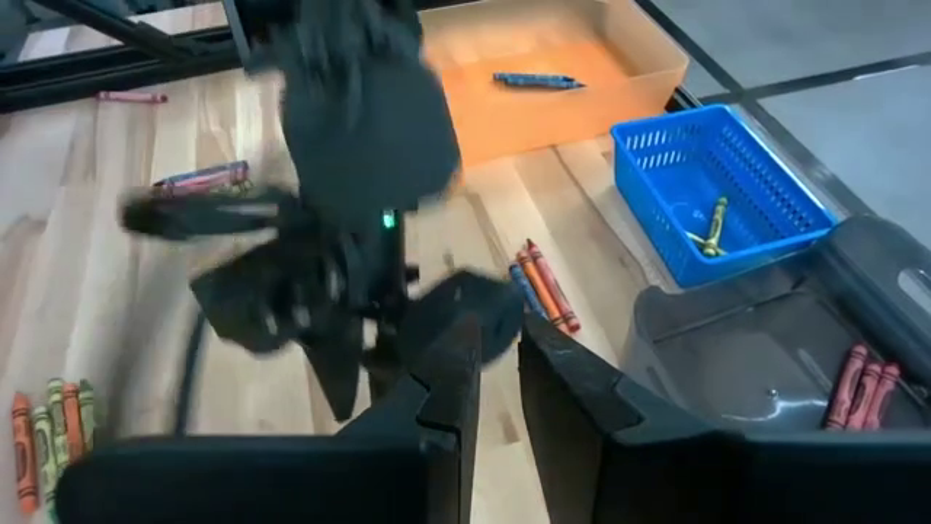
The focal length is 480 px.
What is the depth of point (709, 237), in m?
0.388
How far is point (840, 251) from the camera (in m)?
0.328
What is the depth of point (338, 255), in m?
0.214
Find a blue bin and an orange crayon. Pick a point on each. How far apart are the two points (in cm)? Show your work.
Blue bin: pixel (693, 159), depth ≈ 44.9 cm
Orange crayon: pixel (26, 479), depth ≈ 30.4 cm
Gap in the image plane ≈ 55.4 cm
Depth gap = 44.9 - 30.4 = 14.5 cm
Distance = sqrt(gap in the image plane^2 + depth gap^2) = sqrt(55.4^2 + 14.5^2) = 57.3 cm
